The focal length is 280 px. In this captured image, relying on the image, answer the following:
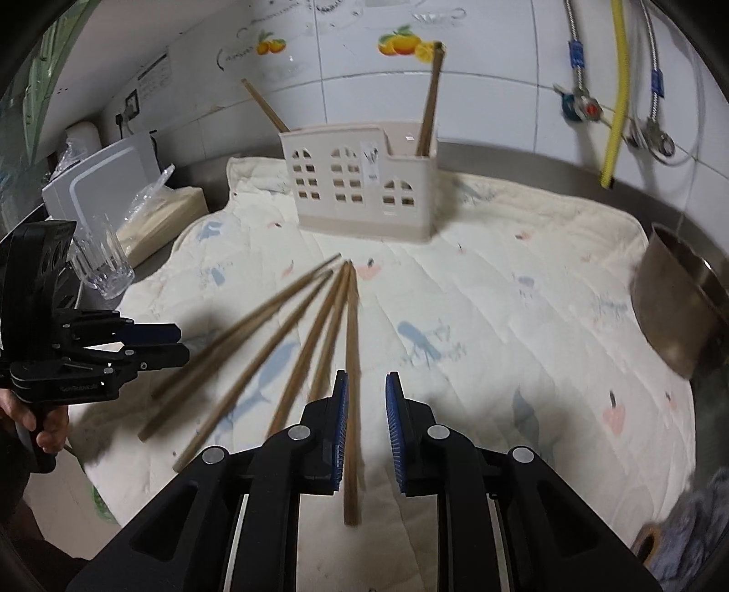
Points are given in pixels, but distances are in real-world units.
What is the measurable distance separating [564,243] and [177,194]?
2.394ft

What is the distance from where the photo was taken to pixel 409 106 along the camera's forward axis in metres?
0.334

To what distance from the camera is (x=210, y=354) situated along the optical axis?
22.2cm

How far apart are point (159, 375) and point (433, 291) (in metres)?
0.273

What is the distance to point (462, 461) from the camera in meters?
0.064

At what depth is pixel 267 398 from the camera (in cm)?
18.6

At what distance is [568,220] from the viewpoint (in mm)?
309

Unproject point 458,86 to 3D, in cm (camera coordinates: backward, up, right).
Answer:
(-28.6, 31.6, 13.4)

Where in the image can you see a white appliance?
(100, 178)

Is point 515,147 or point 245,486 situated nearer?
point 245,486

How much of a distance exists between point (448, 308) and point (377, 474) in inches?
6.04

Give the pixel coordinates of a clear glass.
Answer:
[102, 260]

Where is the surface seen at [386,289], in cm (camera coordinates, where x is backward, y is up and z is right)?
(-26.8, 1.9, 2.2)

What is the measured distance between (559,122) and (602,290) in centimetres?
24.5

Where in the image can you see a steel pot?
(679, 301)

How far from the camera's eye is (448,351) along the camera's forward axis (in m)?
0.206

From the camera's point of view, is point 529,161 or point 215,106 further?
point 215,106

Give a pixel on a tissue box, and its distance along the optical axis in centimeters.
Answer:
(159, 214), 43.1 centimeters

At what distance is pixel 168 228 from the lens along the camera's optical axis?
443 mm

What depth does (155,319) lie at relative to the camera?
0.264 m

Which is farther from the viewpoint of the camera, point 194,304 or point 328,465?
point 194,304
